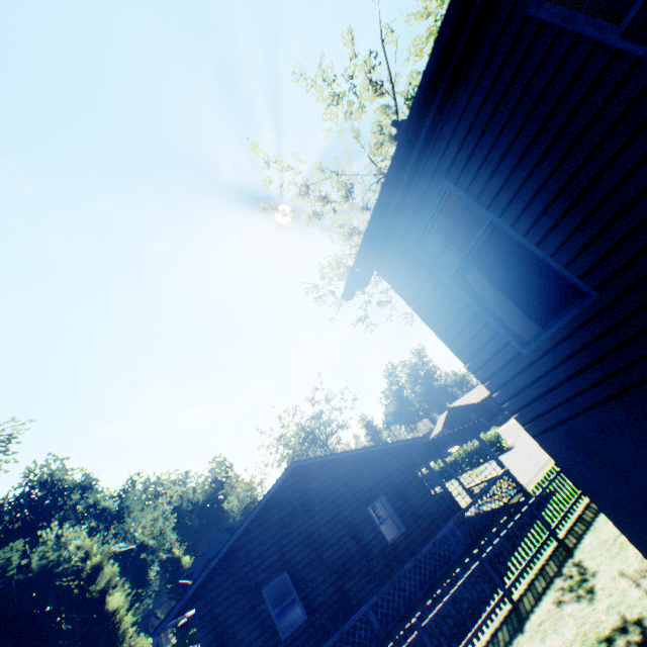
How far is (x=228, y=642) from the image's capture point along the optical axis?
35.0 feet

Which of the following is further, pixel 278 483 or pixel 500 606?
pixel 278 483

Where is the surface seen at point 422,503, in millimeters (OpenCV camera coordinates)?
(4458, 8162, 14633)

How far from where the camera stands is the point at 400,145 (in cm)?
373

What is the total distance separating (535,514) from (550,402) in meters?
8.78

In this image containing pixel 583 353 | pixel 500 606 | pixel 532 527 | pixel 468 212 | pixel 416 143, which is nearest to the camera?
pixel 583 353

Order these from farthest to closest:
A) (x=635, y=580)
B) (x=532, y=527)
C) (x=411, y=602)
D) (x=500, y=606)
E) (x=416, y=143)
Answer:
(x=411, y=602) → (x=532, y=527) → (x=500, y=606) → (x=635, y=580) → (x=416, y=143)

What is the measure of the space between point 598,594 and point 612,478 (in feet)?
18.9

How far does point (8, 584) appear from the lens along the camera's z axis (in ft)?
103

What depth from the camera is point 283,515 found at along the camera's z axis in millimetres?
13242

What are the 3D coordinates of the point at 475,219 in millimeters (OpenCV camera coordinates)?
(1951, -1329, 4148)

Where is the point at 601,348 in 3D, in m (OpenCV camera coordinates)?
(2.68, 0.24, 3.13)

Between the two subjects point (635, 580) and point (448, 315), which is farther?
point (635, 580)

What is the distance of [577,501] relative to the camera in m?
10.5

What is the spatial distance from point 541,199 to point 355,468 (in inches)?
562

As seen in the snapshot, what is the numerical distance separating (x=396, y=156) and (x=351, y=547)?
565 inches

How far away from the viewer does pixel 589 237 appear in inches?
115

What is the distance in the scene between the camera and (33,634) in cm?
3048

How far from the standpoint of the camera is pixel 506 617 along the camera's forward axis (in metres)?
8.01

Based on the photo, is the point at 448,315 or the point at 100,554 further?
the point at 100,554

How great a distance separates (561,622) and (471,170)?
29.8ft

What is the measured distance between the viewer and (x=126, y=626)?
27812 millimetres

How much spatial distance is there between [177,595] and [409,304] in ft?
257
